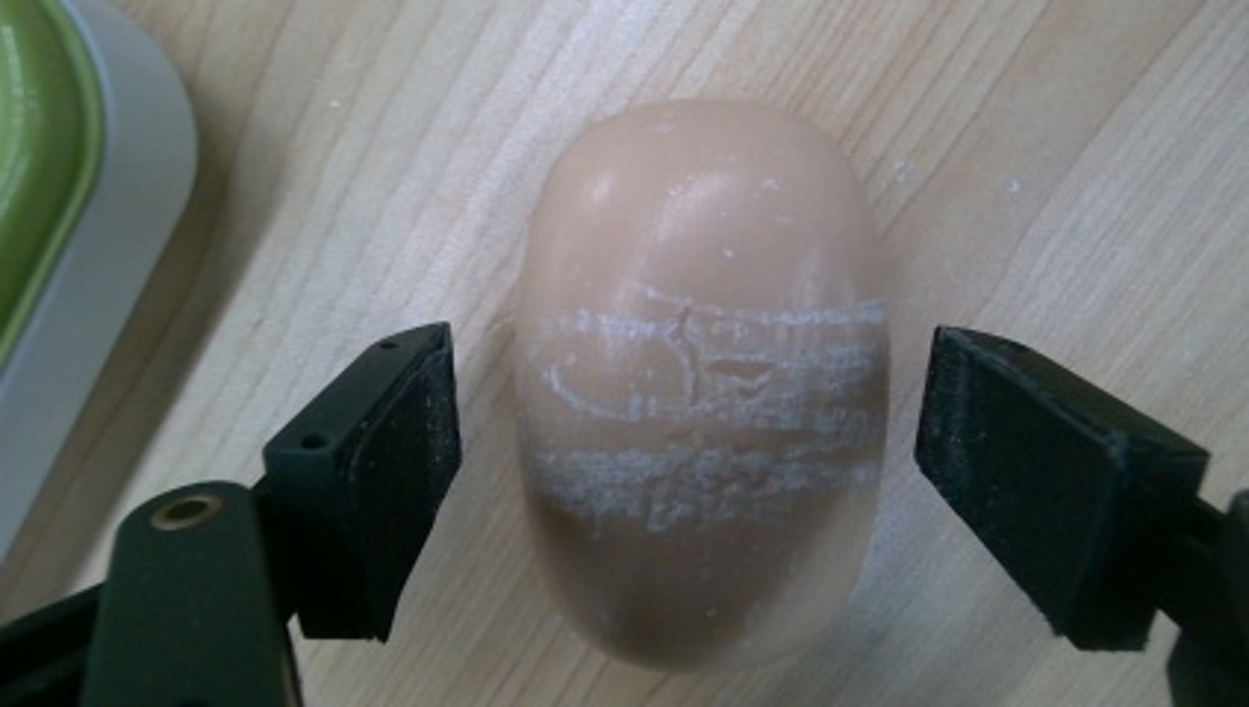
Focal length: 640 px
### Estimate the soap's real width, not how big it looks in the image. No need to be exact.
48 mm

### What's the real length of the soap, longest dimension? No need to be exact.
77 mm

